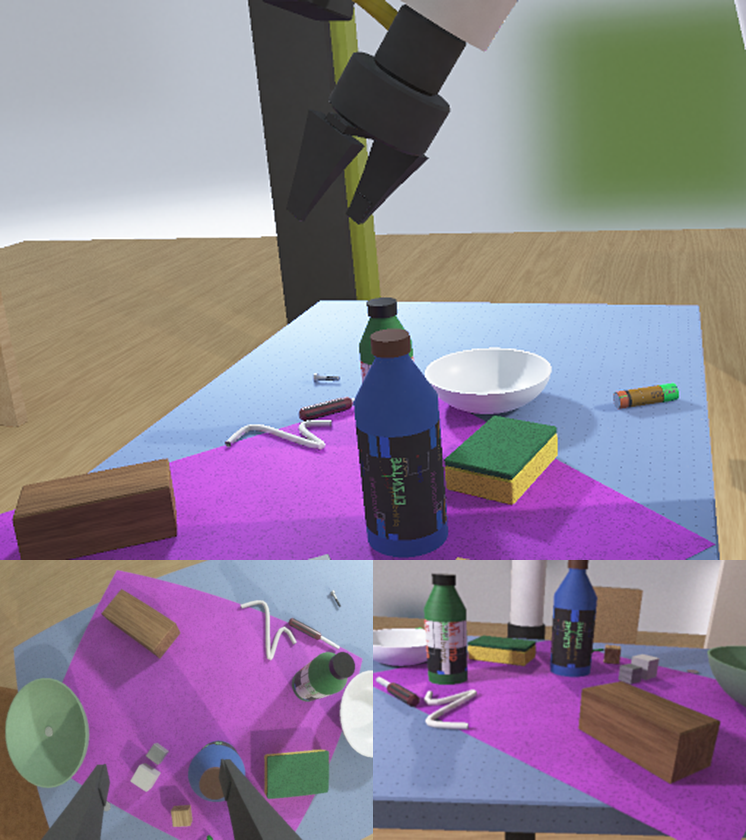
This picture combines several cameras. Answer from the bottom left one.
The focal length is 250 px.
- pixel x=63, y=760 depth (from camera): 43 cm
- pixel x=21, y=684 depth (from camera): 47 cm
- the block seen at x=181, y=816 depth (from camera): 37 cm
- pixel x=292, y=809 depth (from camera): 37 cm
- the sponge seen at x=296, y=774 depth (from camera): 35 cm
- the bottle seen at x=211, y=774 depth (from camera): 23 cm
